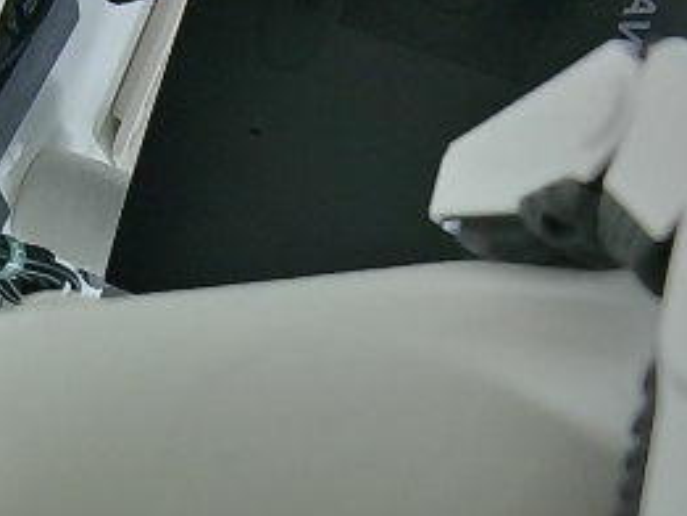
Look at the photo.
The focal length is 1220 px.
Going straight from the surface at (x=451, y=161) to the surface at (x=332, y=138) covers 65.4 cm.
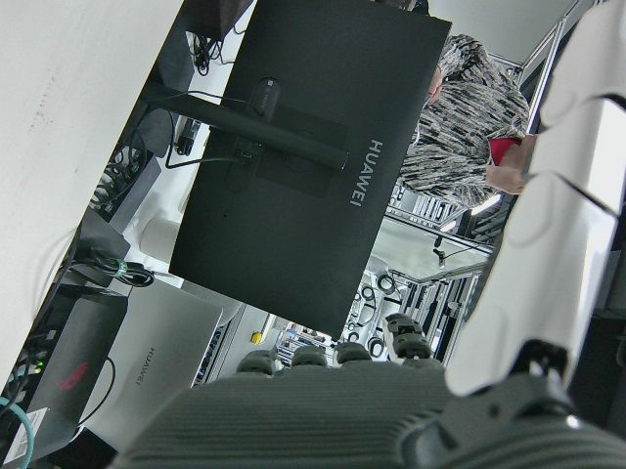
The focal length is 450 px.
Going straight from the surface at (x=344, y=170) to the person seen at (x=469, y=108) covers 84.3 cm.
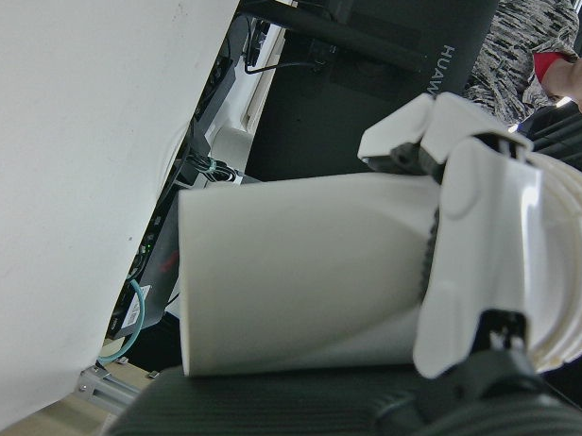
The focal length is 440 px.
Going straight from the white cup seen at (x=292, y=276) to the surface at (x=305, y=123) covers 70.0 cm.
